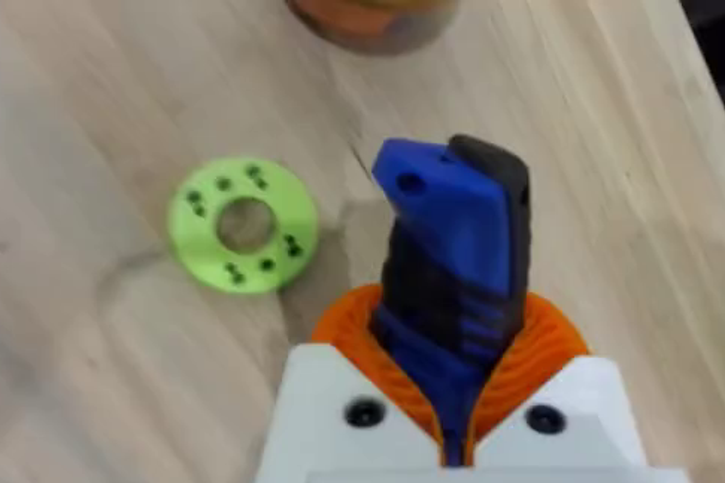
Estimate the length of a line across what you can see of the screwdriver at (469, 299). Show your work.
Physical size ≈ 4.4 cm
Opposite edges: (380, 298), (526, 301)
Size in the image = √((526 − 380)² + (301 − 298)²) = 146 px
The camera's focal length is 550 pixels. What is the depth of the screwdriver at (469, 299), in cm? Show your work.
Depth = focal length × physical size ÷ size in the image = 550 × 4.4 ÷ 146 = 16.6 cm
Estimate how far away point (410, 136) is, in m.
0.393
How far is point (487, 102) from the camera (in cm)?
41.1
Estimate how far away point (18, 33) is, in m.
0.312
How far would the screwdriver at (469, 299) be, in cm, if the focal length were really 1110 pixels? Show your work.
Depth = focal length × physical size ÷ size in the image = 1110 × 4.4 ÷ 146 = 33.5 cm
